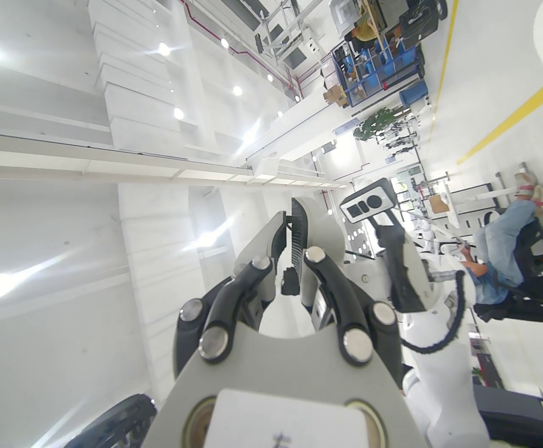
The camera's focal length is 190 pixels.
1. The point at (403, 128) and the point at (480, 275): which one is nearer to the camera?
point at (480, 275)
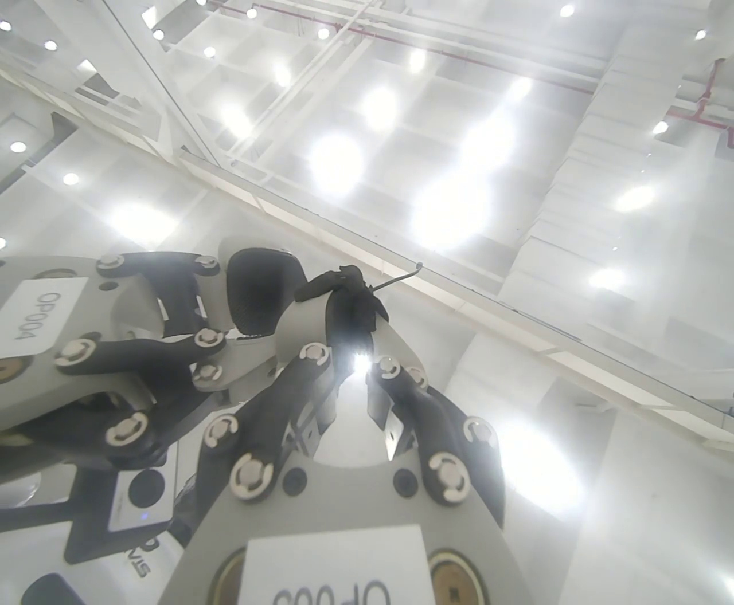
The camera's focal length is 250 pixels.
2. The point at (58, 78) and the point at (298, 572): which one is nearer to the camera?
point at (298, 572)
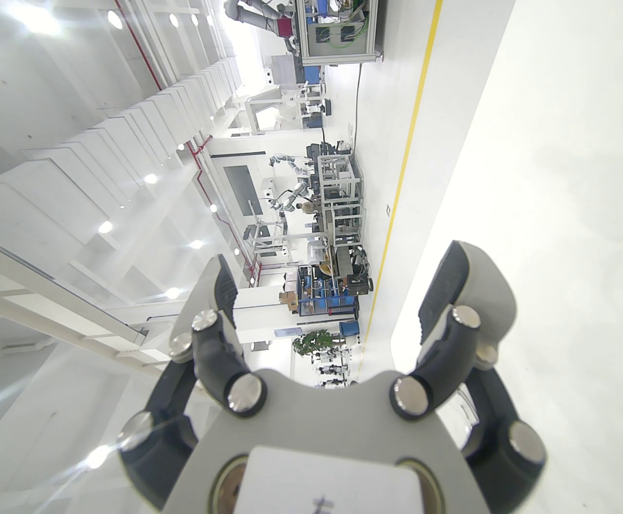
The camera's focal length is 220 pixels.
3. The point at (509, 337) and the point at (153, 132): which one is nearer to the camera?
point at (509, 337)
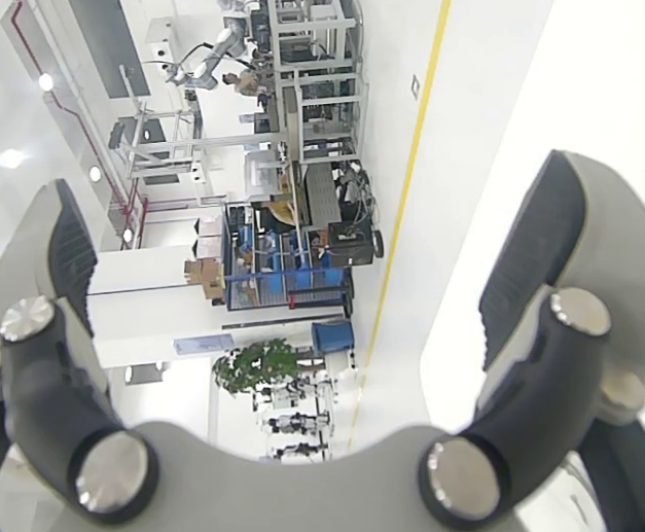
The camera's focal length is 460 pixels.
4. The point at (336, 256) and the point at (238, 353): which one is nearer to the camera?
point at (336, 256)
